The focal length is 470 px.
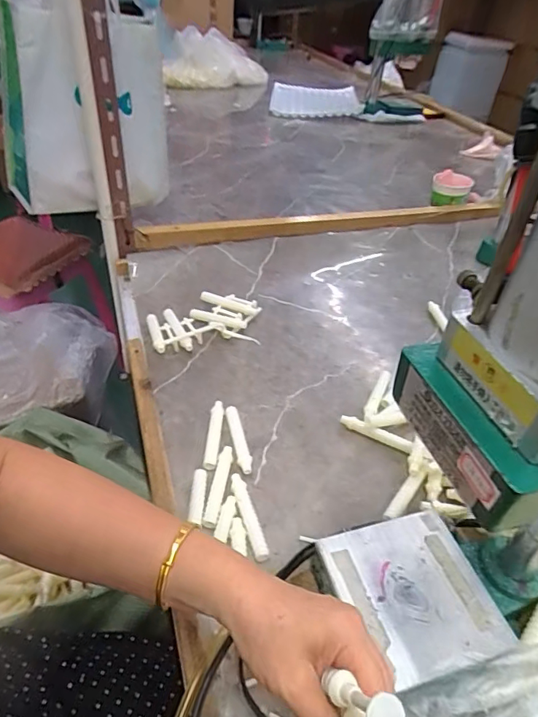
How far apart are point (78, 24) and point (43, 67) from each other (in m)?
0.07

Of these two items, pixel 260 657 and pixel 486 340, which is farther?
pixel 260 657

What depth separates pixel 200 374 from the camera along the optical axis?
0.64 meters

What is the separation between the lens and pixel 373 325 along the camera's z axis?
0.76m

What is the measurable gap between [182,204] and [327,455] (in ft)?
2.24

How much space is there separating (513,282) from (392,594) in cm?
28.8

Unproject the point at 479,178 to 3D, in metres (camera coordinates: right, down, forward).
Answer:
(0.551, -0.471, 1.238)

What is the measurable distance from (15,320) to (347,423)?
74.3 cm

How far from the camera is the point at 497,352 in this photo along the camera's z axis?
0.21 metres

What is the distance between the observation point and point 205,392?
2.006 feet

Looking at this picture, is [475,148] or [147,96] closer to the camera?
[147,96]

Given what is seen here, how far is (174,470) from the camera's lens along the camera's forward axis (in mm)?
520

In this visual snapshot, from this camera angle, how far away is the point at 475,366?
8.62 inches

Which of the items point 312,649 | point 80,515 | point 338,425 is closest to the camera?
point 312,649

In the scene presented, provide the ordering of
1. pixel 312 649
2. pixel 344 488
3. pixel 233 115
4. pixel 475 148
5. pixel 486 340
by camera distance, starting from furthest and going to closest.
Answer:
1. pixel 233 115
2. pixel 475 148
3. pixel 344 488
4. pixel 312 649
5. pixel 486 340

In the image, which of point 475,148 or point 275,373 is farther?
point 475,148

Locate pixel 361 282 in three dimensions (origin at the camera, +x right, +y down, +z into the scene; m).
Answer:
(0.165, -0.136, 0.844)

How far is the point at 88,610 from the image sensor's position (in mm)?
568

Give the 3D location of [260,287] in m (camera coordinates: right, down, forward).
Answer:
(-0.016, -0.125, 0.832)

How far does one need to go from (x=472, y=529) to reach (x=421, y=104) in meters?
1.55

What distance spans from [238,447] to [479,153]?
47.15 inches

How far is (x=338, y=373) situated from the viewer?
2.171 feet

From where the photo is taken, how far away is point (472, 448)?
0.681 ft
